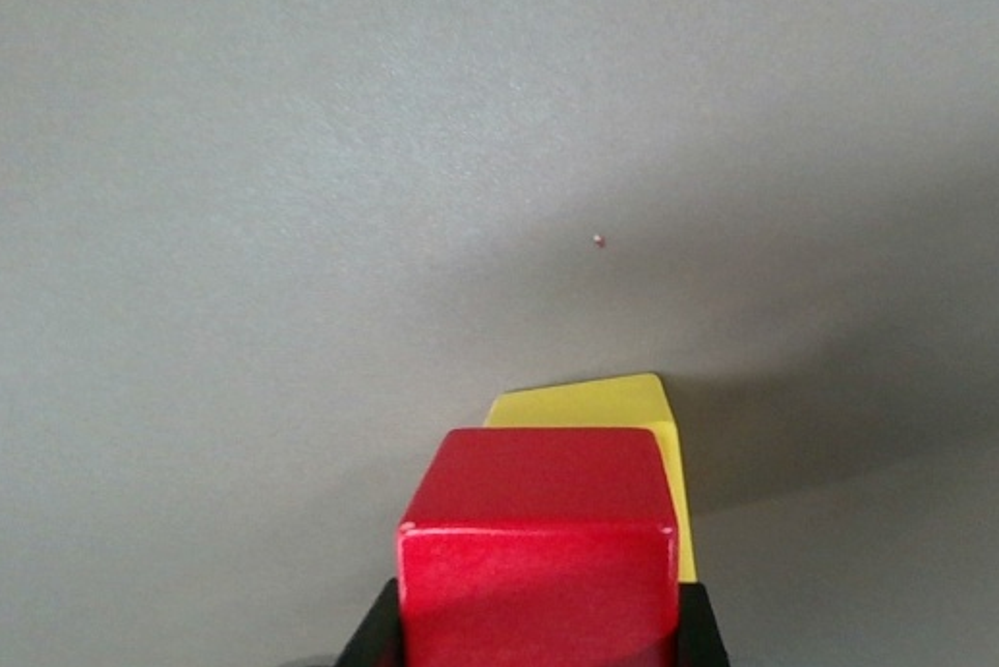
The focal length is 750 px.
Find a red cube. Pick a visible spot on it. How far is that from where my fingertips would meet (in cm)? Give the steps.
Where the fingertips would meet: pixel (544, 620), depth ≈ 16.4 cm
Red cube: pixel (534, 608), depth ≈ 13.5 cm
Forward = object depth - fingertip depth = 13.5 - 16.4 = -2.9 cm
Right of the fingertips ≈ 0.0 cm
Down from the fingertips ≈ -1.3 cm
Total distance = √(forward² + right² + down²) = √((-2.9)² + 0.0² + (-1.3)²) = 3.2 cm
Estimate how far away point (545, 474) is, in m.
0.152
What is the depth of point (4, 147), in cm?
21.2
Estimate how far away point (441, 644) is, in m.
0.136
